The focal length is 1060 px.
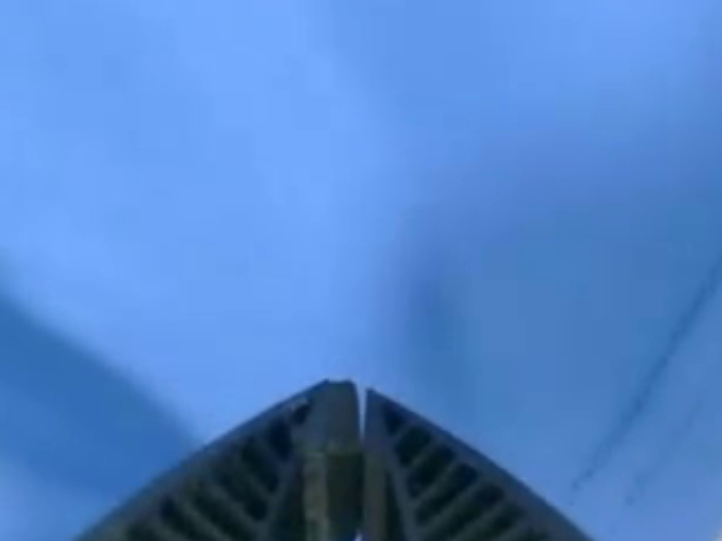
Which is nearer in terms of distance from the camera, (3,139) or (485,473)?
(485,473)

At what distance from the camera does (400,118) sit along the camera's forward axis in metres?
0.141

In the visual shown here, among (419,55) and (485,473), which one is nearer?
(485,473)

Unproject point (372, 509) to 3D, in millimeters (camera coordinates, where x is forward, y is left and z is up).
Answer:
(120, -1, -27)

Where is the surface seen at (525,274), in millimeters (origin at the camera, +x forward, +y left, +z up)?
(146, -23, -1)

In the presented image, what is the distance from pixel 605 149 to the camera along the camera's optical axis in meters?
0.141

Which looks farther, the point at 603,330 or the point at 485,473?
the point at 603,330

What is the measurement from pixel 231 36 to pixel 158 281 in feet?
0.113

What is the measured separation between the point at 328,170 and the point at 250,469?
0.044 meters

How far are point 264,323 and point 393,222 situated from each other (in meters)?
0.023

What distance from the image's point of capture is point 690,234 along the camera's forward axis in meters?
0.144

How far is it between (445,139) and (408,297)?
2.3cm

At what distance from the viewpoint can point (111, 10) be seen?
0.449ft

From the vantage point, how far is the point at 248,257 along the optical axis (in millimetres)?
146

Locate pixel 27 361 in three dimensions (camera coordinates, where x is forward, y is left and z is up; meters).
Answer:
(0.149, 0.046, -0.012)

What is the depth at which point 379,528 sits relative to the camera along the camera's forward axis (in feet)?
0.390

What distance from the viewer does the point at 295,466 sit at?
11.6cm

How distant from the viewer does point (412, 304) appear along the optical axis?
147 millimetres

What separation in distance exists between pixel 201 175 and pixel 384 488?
0.050 meters

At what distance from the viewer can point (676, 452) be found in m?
0.153

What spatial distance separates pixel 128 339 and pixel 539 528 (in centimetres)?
6.9
